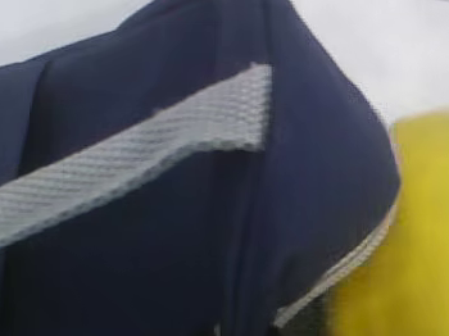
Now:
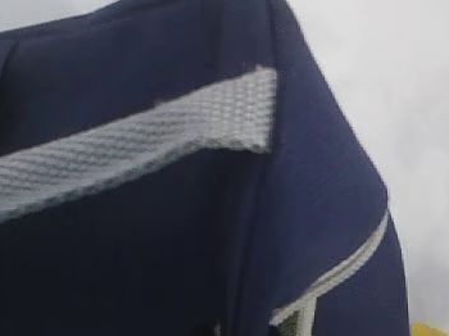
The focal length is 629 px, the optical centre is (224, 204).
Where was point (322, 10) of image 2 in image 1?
[390, 42]
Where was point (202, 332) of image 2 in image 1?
on the gripper
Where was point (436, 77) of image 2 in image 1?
out of view
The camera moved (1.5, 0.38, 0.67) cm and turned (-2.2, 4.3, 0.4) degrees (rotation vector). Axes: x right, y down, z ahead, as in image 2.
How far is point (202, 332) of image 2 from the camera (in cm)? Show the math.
Match in image 1: it moves with the camera, so can't triangulate
Depth ≈ 11.1 cm
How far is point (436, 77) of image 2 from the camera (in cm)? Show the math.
Match in image 1: out of view, so can't triangulate
Depth ≈ 54.7 cm
